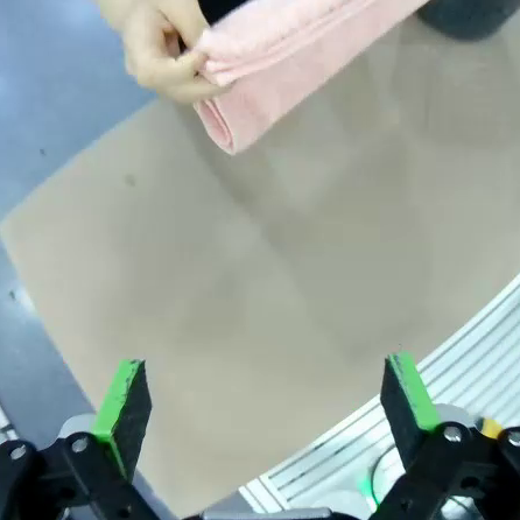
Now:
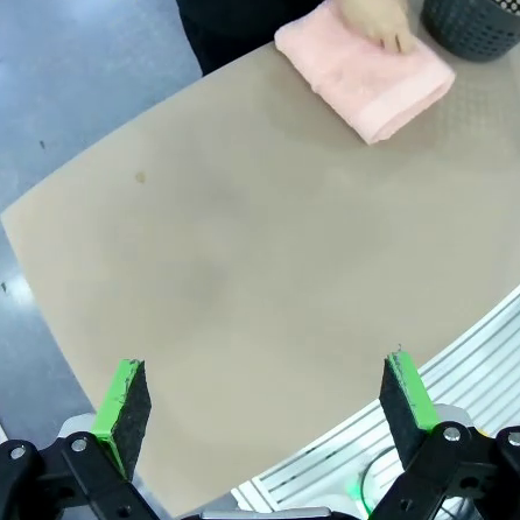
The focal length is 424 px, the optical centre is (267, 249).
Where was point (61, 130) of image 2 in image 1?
[60, 136]
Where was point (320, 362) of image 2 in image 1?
[321, 356]
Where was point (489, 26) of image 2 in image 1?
[477, 3]
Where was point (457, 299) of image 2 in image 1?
[460, 286]
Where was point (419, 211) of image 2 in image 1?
[416, 198]
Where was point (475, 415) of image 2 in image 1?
[485, 404]
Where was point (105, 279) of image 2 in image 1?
[101, 283]
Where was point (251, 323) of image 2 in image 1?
[249, 320]
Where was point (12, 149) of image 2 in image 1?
[12, 158]
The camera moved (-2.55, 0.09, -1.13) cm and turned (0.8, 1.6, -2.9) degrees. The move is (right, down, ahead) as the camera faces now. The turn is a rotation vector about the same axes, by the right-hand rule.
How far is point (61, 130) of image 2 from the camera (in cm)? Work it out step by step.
Match in image 1: (60, 136)
Lens distortion: too large to triangulate
Estimated depth ~ 161.9 cm
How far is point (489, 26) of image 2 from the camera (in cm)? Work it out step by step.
Match in image 1: (477, 3)
Lens distortion: too large to triangulate
Estimated depth ~ 57.2 cm
